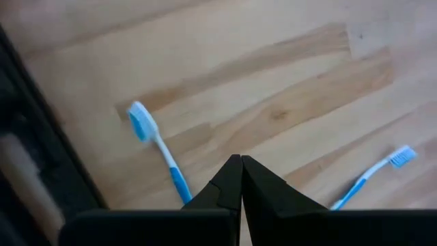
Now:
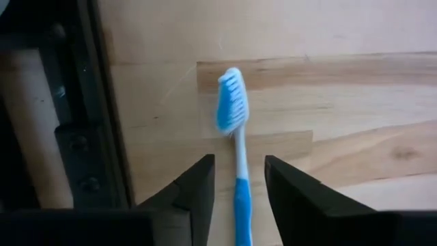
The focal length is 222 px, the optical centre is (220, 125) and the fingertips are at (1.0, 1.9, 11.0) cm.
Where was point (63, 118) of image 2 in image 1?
[41, 166]
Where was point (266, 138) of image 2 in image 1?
[179, 136]
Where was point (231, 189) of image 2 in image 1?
[170, 176]
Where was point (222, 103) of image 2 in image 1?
[136, 125]
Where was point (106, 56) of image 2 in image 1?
[55, 121]
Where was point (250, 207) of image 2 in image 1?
[185, 185]
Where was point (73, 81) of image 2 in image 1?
[40, 143]
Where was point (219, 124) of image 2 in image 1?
[139, 138]
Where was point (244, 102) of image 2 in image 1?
[150, 120]
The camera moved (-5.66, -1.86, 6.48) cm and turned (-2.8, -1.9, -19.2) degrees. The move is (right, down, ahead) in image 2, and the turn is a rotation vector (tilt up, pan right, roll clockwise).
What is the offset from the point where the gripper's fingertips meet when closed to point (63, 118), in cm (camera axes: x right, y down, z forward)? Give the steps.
Same point in image 1: (41, 166)
Lens distortion: small
Without the rotation = (41, 166) rotated by (2.8, 1.9, 19.2) degrees = (51, 96)
Shift in y = 96 - 118 = -22 px
Pixels from centre = 96 - 125 = -29 px
Depth = (focal length * move down - pixels from centre * move ahead) / shift = (222 * (-1.86) - (-29) * 6.48) / (-22) = (-412.92 - (-187.92)) / (-22) = -225 / (-22) = 10.2 cm
Right of the camera = (x - centre x) * depth / focal length = (63 - 220) * 10.2 / 222 = -7.2 cm
Down from the camera = (y - centre y) * depth / focal length = (118 - 125) * 10.2 / 222 = -0.3 cm
From the fingertips = (right, down, depth) - fingertips = (-7.2, -0.3, 10.2) - (1.0, 1.9, 11.0) = (-8.2, -2.2, -0.8) cm
Between the fingers? no
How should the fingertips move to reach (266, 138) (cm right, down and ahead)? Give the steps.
Same point in image 1: (179, 136)
Lens distortion: small
Without the rotation = (179, 136) rotated by (2.8, 1.9, 19.2) degrees = (187, 113)
Shift in x = 187 - 266 = -79 px
Pixels from centre = 187 - 220 = -33 px
Depth = (focal length * move right - pixels from centre * move ahead) / shift = (222 * (-5.66) - (-33) * 6.48) / (-79) = (-1256.52 - (-213.84)) / (-79) = -1042.68 / (-79) = 13.2 cm
Right of the camera = (x - centre x) * depth / focal length = (266 - 220) * 13.2 / 222 = 2.7 cm
Down from the camera = (y - centre y) * depth / focal length = (138 - 125) * 13.2 / 222 = 0.8 cm
From the fingertips = (right, down, depth) - fingertips = (2.7, 0.8, 13.2) - (1.0, 1.9, 11.0) = (1.7, -1.1, 2.2) cm
Between the fingers? no
